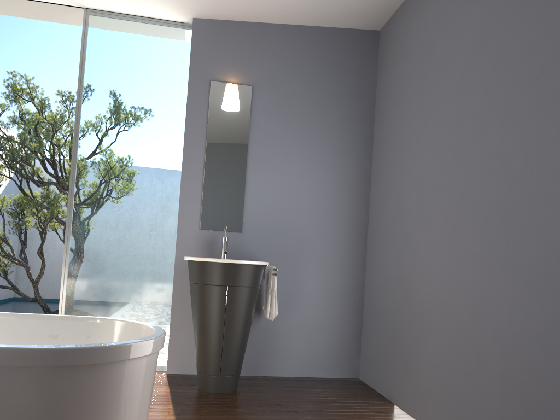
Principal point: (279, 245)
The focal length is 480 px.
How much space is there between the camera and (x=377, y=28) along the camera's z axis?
14.3 ft

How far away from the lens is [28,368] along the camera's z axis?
5.24 feet

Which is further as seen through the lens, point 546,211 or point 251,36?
point 251,36

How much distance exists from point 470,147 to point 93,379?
231 centimetres

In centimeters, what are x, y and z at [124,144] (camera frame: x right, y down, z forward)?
(-131, -85, 409)

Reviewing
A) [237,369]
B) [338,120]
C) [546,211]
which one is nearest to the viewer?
[546,211]

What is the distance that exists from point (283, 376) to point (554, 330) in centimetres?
252

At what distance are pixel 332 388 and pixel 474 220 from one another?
1.87 metres

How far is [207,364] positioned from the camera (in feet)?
11.5

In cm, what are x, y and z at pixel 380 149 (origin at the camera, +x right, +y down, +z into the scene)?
(87, -83, 417)

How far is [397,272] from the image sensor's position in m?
3.66

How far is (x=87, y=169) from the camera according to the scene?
4.03 metres

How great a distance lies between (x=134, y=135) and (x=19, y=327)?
220 centimetres

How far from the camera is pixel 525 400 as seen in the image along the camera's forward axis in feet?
7.18

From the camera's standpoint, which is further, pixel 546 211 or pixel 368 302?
pixel 368 302

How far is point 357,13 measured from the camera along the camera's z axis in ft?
13.4

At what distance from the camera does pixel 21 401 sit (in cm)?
160

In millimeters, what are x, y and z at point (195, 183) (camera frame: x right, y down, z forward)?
(-712, -519, 4074)

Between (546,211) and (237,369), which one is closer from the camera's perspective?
(546,211)

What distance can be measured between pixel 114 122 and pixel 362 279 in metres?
2.53

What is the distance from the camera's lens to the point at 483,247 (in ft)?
8.52

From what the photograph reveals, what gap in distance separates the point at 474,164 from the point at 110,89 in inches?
118

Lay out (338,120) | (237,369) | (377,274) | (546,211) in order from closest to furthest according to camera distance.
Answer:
(546,211) → (237,369) → (377,274) → (338,120)
